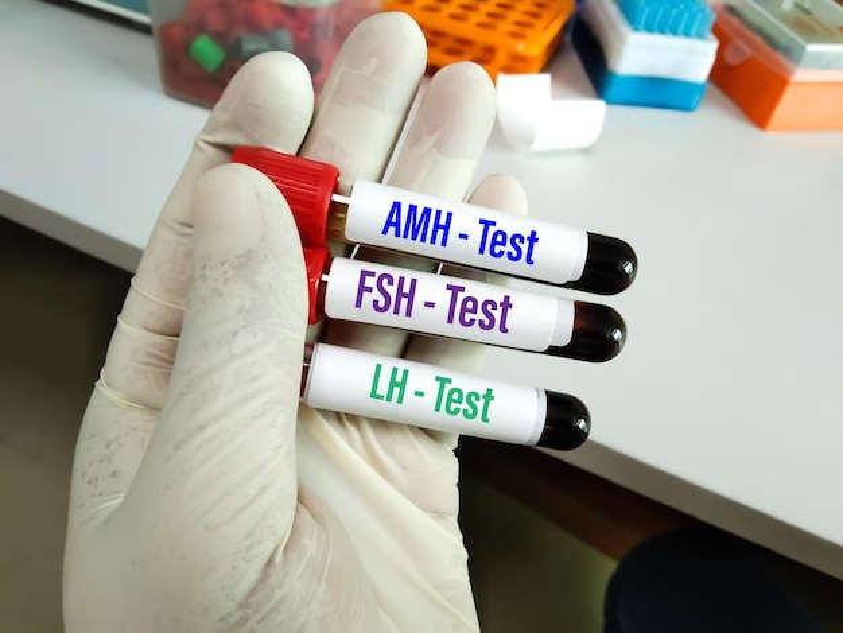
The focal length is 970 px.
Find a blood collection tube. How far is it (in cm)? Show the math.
Position in the image: (442, 228)
Endpoints: (232, 159), (632, 276)
Span in the image = sqrt((632 - 232)^2 + (276 - 159)^2) = 417 px
Physical span ≈ 8.6 cm
Depth = focal length * physical span / span in the image = 970 * 8.6 / 417 = 20.0 cm
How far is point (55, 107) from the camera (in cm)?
26.6
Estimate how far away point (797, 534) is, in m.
0.198
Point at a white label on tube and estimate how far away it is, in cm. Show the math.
Position in the image: (446, 305)
Endpoints: (327, 286), (572, 326)
Span in the image = sqrt((572 - 327)^2 + (326 - 286)^2) = 248 px
Physical span ≈ 5.1 cm
Depth = focal length * physical span / span in the image = 970 * 5.1 / 248 = 19.9 cm
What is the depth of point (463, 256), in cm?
20.2
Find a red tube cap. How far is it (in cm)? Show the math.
Position in the image: (296, 186)
Endpoints: (259, 147), (326, 229)
Span in the image = sqrt((326 - 259)^2 + (229 - 147)^2) = 106 px
Physical span ≈ 2.2 cm
Depth = focal length * physical span / span in the image = 970 * 2.2 / 106 = 20.1 cm
